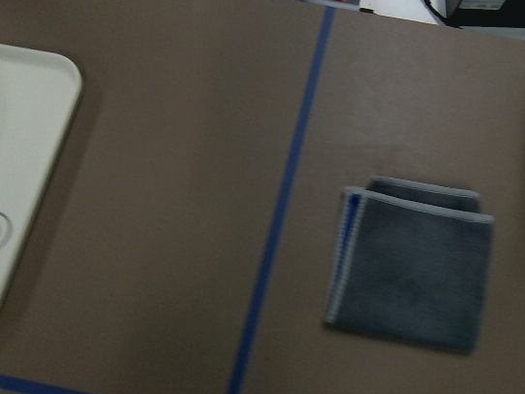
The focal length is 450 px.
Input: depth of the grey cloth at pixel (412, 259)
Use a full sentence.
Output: Seen from the camera, the grey cloth at pixel (412, 259) lies at a depth of 14.9 inches.
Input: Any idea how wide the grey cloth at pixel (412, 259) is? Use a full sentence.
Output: The real-world width of the grey cloth at pixel (412, 259) is close to 5.0 inches.
